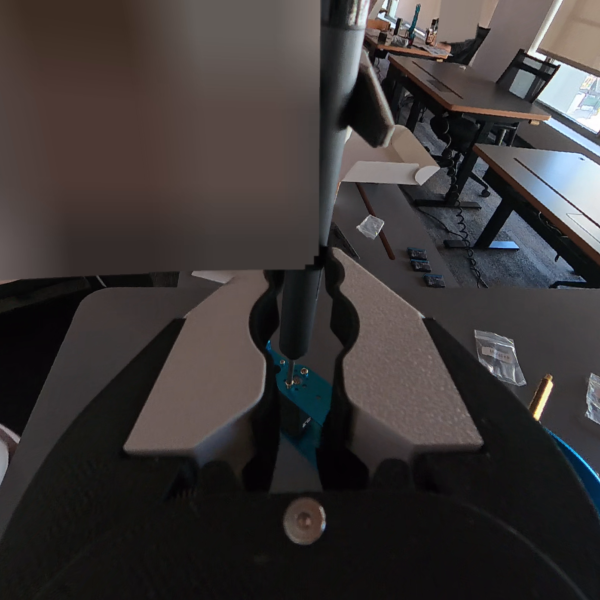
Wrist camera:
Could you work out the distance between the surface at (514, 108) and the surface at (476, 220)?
0.78 m
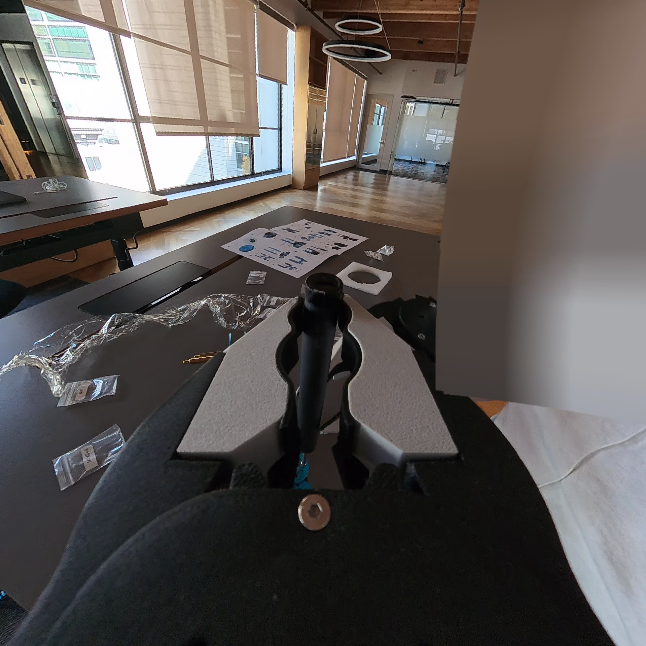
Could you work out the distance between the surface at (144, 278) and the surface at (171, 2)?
4.62 m
